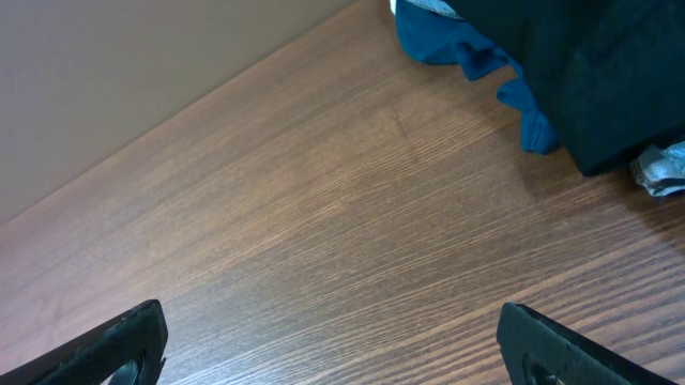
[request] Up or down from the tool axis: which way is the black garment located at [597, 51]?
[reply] Up.
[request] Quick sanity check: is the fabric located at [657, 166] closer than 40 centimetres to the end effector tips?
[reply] yes
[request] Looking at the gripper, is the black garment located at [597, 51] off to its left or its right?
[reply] Right!
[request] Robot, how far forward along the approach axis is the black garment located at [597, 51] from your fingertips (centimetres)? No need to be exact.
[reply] Roughly 13 centimetres.
